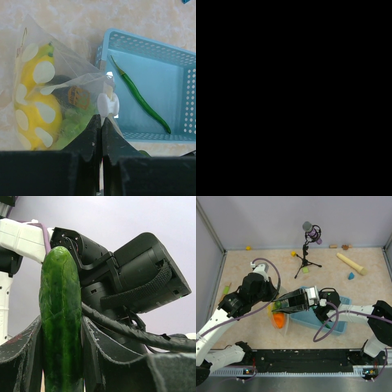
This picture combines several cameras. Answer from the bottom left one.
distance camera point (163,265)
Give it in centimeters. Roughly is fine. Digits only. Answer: 16
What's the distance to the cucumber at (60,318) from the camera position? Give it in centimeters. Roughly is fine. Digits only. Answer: 10
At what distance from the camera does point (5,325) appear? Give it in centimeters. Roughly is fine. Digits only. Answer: 36
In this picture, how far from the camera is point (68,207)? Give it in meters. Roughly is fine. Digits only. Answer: 0.54
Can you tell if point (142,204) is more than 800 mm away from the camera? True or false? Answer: false
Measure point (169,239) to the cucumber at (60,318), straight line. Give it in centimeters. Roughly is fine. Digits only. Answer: 54
